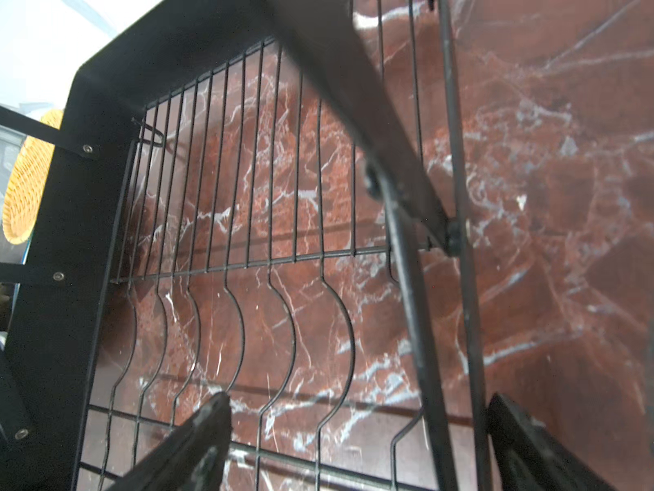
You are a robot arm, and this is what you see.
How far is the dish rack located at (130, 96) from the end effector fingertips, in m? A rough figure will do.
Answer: 0.31 metres
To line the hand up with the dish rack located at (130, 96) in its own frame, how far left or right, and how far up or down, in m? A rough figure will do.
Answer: left by 0.21 metres, then up by 0.09 metres
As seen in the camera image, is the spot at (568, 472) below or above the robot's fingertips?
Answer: below
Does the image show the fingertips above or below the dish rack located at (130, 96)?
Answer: below
